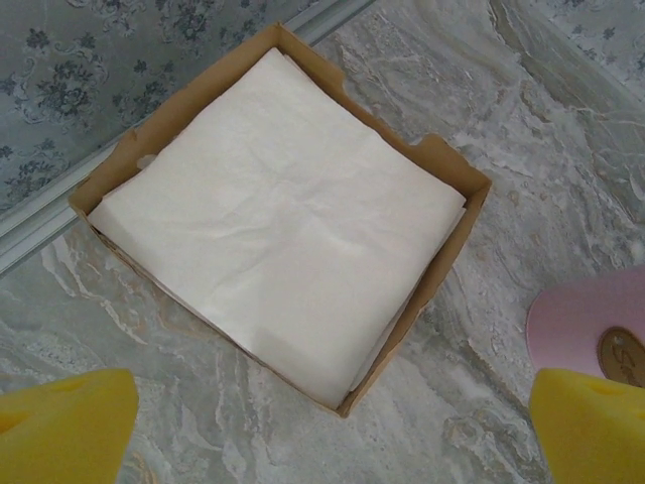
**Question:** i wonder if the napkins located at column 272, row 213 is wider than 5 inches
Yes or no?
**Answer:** Yes.

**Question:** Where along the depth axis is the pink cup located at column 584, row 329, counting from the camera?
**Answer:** 10.9 inches.

